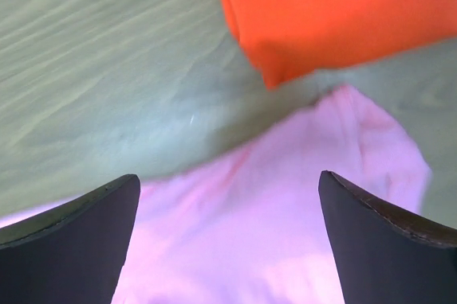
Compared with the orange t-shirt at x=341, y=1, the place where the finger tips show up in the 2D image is lower.
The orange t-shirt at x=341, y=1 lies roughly 10.6 cm from the fingertips.
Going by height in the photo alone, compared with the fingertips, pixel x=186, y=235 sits lower.
